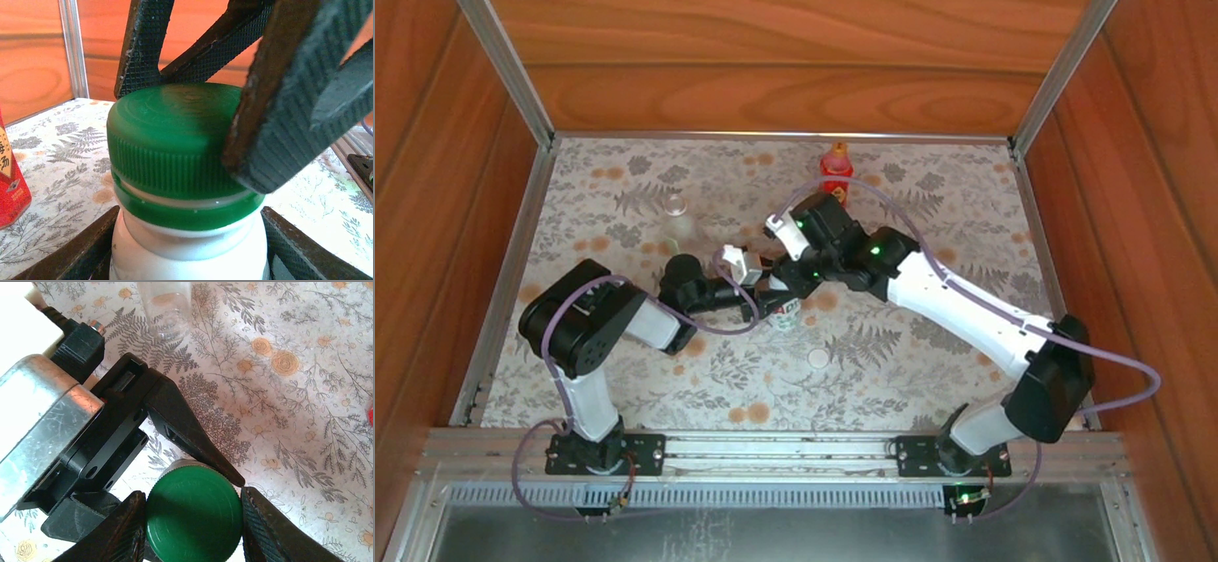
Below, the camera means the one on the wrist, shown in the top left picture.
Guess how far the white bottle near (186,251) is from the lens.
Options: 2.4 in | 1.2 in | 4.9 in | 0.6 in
2.4 in
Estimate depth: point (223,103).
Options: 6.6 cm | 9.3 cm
6.6 cm
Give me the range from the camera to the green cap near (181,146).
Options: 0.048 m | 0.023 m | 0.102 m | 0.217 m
0.048 m
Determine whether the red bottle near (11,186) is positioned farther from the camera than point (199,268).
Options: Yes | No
Yes
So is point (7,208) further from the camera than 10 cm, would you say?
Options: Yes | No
Yes
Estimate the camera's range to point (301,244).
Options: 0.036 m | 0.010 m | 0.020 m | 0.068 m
0.068 m
